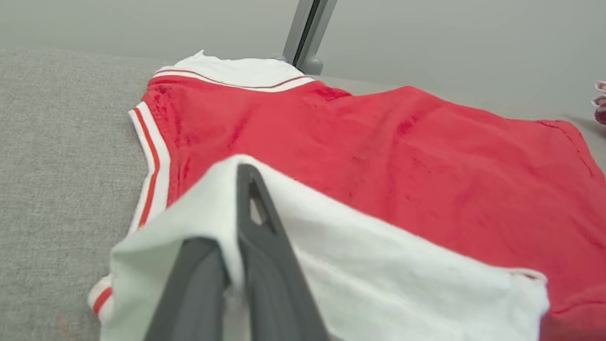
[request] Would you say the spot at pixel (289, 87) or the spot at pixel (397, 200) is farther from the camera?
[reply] the spot at pixel (289, 87)
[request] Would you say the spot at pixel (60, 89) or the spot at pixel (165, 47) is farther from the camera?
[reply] the spot at pixel (165, 47)
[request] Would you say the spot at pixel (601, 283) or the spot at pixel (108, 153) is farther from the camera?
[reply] the spot at pixel (601, 283)
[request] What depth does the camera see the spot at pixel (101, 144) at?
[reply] approximately 232 mm
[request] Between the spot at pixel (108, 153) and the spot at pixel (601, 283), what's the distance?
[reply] approximately 323 mm
